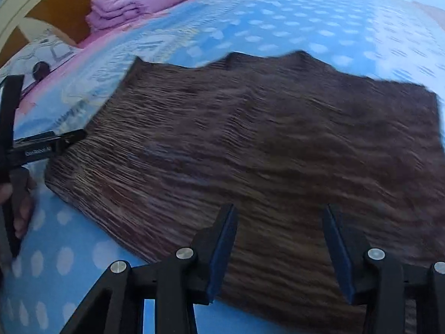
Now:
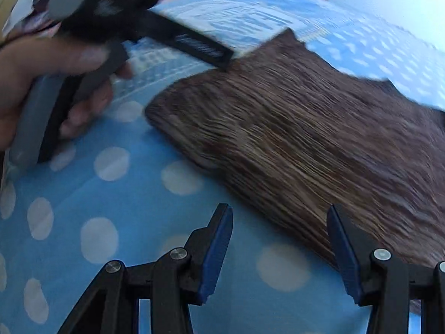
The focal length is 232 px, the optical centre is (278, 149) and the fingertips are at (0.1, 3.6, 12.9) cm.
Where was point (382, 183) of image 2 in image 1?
[172, 166]
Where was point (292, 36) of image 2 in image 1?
[140, 63]
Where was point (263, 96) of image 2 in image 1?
[103, 136]
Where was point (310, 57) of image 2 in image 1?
[152, 74]
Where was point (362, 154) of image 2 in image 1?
[159, 148]
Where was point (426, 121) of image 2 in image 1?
[261, 76]
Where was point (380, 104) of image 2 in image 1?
[205, 85]
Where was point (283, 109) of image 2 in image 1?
[113, 138]
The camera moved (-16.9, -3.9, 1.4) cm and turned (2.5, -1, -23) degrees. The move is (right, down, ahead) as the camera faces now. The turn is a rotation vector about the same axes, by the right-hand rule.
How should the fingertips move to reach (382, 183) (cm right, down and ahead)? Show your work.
In image 1: (172, 166)
Lens distortion: too large to triangulate
Estimated depth ≈ 16.6 cm
Right of the camera ≈ 8.0 cm
Down from the camera ≈ 2.7 cm
Offset = (right, down, depth) - fingertips = (8.0, 2.7, 16.6) - (0.1, 3.6, 12.9) = (7.9, -0.9, 3.7) cm
Is that point where the fingertips would close? no
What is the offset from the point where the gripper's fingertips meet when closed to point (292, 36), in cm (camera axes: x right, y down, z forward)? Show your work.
In image 1: (140, 63)
Lens distortion: too large to triangulate
Estimated depth ≈ 30.5 cm
Right of the camera ≈ 1.9 cm
Down from the camera ≈ -16.2 cm
Offset = (right, down, depth) - fingertips = (1.9, -16.2, 30.5) - (0.1, 3.6, 12.9) = (1.8, -19.8, 17.6) cm
Is that point where the fingertips would close? no
